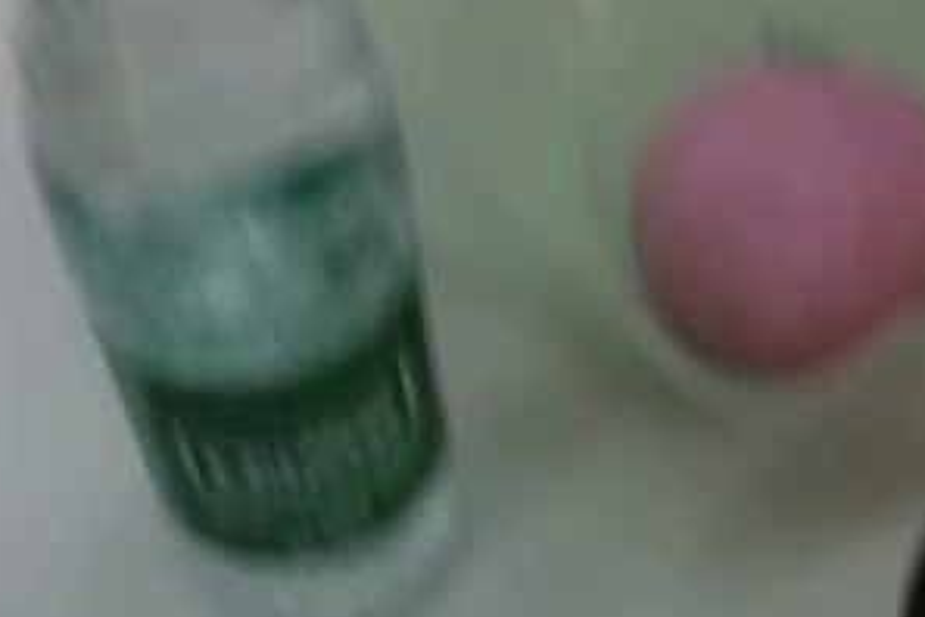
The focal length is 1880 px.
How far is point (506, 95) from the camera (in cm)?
43.1
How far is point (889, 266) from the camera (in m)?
0.348
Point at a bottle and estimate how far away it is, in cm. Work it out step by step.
Location: (216, 144)
Edges: (63, 245), (405, 164)
Size in the image = √((405 − 63)² + (245 − 164)²) = 351 px
Physical size ≈ 5.5 cm
Depth = focal length × physical size / size in the image = 1880 × 5.5 / 351 = 29.5 cm
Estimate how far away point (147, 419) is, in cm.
32.4
